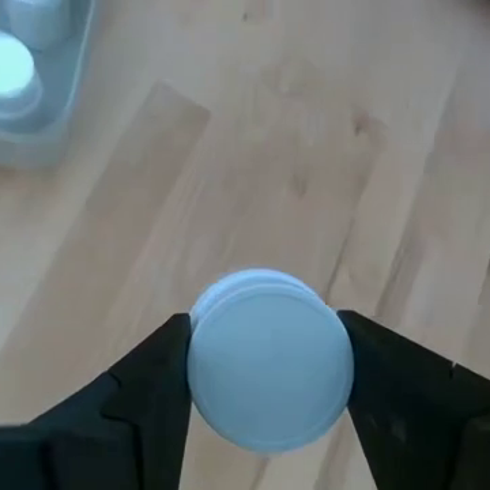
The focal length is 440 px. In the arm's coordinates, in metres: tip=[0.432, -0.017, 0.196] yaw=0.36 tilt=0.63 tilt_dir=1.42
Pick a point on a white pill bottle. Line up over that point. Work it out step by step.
White pill bottle: pixel (271, 357)
Going straight down, the gripper lands at: (260, 326)
Gap right in the image ≈ -0.006 m, ignoring height (the point only appears right of the landing spot because of the viewpoint)
Gap up in the image ≈ -0.006 m
Image right, in the arm's axes = (cos(yaw), sin(yaw)) = (cos(0.36), sin(0.36)) = (0.936, 0.352)
Image up, in the arm's axes = (-sin(yaw), cos(yaw)) = (-0.352, 0.936)
Move = gap right × image right + gap up × image up = -0.006 × (0.936, 0.352) + (-0.006) × (-0.352, 0.936) = (-0.004, -0.008) m
Target = tip + move = (0.432, -0.017) + (-0.004, -0.008) = (0.428, -0.025) m
Distance to move = √((-0.004)² + (-0.008)²) = 0.009 m
Lined up already (within 0.02 m)? 0.009 < 0.02, so yes
